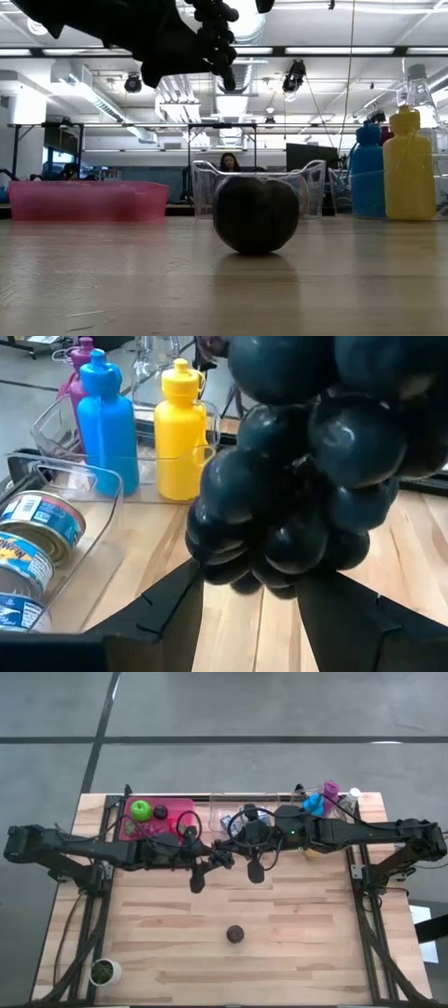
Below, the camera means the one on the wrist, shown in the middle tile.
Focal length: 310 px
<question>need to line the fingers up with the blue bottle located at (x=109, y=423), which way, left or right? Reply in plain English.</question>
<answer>From what I can see, left.</answer>
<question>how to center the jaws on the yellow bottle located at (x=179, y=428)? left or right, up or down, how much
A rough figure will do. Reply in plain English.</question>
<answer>Slide 68 mm left and 20 mm up.</answer>
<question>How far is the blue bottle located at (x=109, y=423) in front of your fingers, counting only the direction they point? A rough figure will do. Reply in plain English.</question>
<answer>Close to 322 mm.</answer>
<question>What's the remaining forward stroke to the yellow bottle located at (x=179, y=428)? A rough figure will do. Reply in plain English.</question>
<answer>About 324 mm along the axis.</answer>
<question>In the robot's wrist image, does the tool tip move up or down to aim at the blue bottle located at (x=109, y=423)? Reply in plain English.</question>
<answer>Up, as the camera sees it.</answer>
